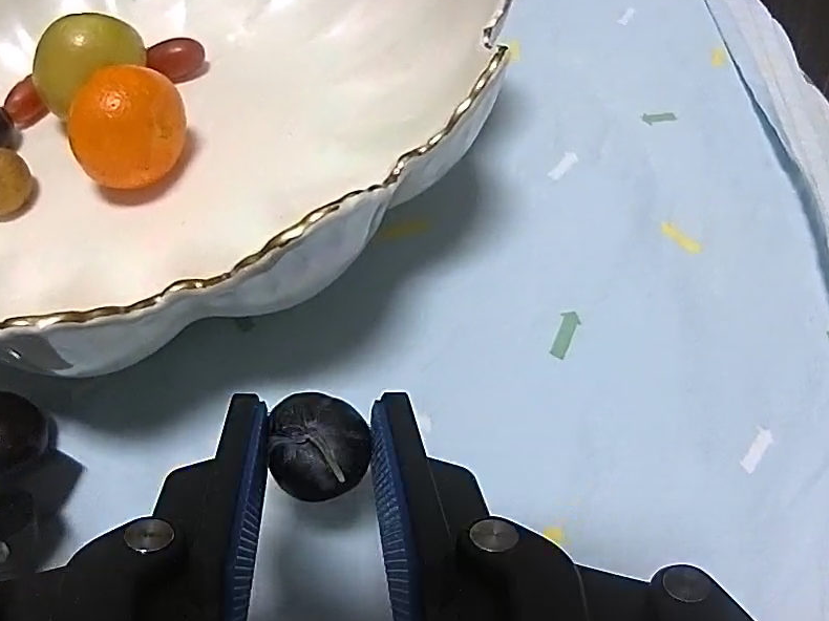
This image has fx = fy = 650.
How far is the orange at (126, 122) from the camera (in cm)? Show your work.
Actual span ~ 4.2 cm
Edge pixels: (126, 64), (126, 189)
Span in the image = 189 - 64 = 125 px
Depth = focal length * actual span / span in the image = 650 * 4.2 / 125 = 21.8 cm
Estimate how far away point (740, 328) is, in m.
0.157
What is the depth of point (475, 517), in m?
0.083
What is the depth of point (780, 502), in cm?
12.2
